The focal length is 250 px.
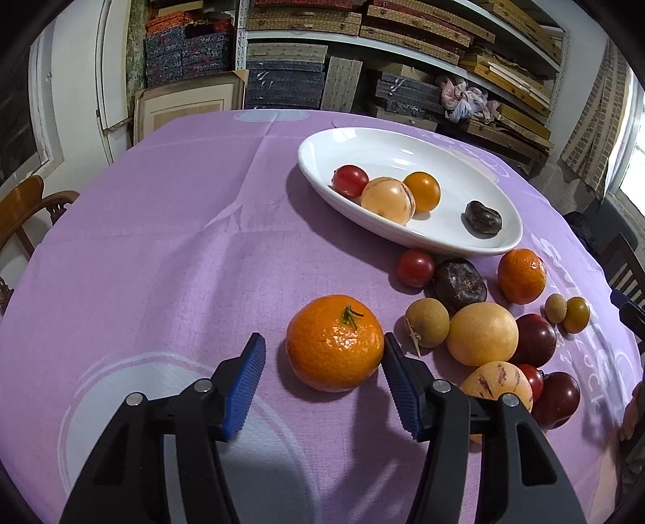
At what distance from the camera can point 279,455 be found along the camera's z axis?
0.093m

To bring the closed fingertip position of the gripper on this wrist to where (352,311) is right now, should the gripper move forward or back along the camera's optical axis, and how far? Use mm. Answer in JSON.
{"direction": "back", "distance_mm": 22}

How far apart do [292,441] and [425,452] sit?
0.070 meters

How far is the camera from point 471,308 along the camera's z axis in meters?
0.124

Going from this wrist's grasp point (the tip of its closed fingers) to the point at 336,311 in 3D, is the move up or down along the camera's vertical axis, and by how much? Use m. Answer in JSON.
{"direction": "up", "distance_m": 0.019}

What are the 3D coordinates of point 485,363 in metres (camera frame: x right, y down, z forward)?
(0.089, 0.049, 0.109)

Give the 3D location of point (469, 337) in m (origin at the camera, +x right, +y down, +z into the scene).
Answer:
(0.079, 0.034, 0.115)

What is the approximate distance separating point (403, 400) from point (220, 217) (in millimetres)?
195

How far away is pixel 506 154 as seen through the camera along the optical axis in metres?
1.078

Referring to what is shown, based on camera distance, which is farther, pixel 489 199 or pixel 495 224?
pixel 489 199

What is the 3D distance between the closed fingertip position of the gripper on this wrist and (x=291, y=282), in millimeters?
48

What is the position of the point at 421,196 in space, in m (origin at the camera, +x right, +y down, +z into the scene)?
(0.089, -0.071, 0.207)

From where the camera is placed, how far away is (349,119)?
0.481 m

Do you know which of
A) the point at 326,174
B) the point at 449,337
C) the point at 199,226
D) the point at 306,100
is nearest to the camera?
the point at 449,337

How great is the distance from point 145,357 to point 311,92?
4.344 ft

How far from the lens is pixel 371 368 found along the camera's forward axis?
10.3 centimetres

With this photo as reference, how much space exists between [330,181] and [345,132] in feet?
0.368

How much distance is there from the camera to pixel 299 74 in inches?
36.68

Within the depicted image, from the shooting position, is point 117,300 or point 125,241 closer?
point 117,300

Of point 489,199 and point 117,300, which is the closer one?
point 117,300

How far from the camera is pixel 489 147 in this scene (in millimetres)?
1062

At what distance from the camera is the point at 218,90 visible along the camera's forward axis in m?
0.871

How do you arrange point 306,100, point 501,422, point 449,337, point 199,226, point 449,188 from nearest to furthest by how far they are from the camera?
point 501,422 → point 449,337 → point 199,226 → point 449,188 → point 306,100

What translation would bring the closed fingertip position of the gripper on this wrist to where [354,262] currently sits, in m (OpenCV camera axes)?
(0.023, -0.043, 0.051)

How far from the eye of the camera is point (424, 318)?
130 mm

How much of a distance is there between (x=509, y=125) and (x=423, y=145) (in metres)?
1.257

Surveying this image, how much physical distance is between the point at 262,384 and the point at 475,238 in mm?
225
